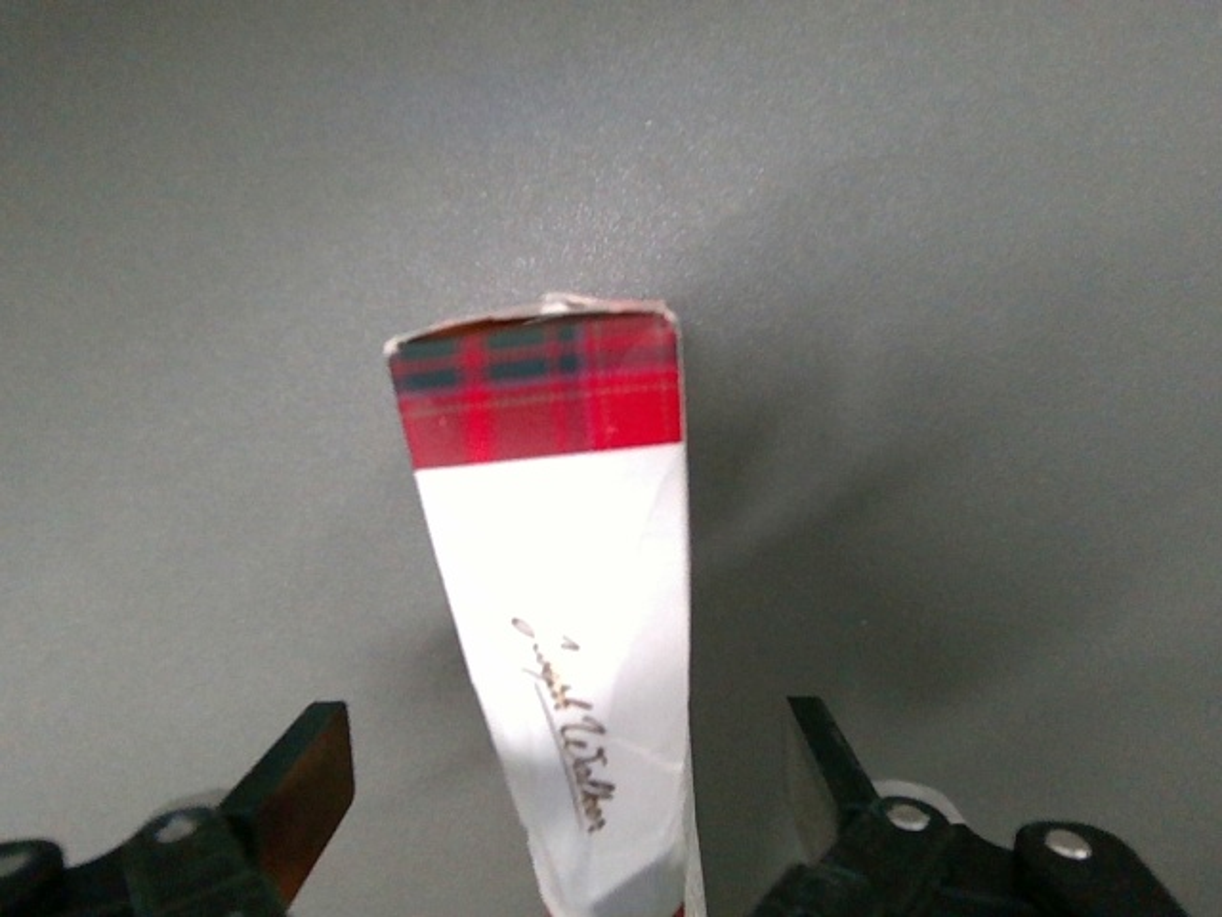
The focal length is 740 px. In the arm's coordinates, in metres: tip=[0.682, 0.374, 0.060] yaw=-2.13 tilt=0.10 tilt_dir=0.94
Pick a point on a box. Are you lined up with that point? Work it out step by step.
Box: at (554, 612)
Where the gripper would land: (561, 705)
Gap right in the image ≈ 0.007 m
Gap up in the image ≈ 0.038 m
Image right, in the arm's axes = (cos(yaw), sin(yaw)) = (cos(-2.13), sin(-2.13)) = (-0.531, -0.848)
Image up, in the arm's axes = (-sin(yaw), cos(yaw)) = (0.848, -0.531)
Move = gap right × image right + gap up × image up = 0.007 × (-0.531, -0.848) + 0.038 × (0.848, -0.531) = (0.029, -0.026) m
Goal = tip + move = (0.682, 0.374) + (0.029, -0.026) = (0.711, 0.348) m
Length of the move = √(0.029² + (-0.026)²) = 0.039 m
Lined up (within 0.02 m)? 0.039 ≥ 0.02, so no
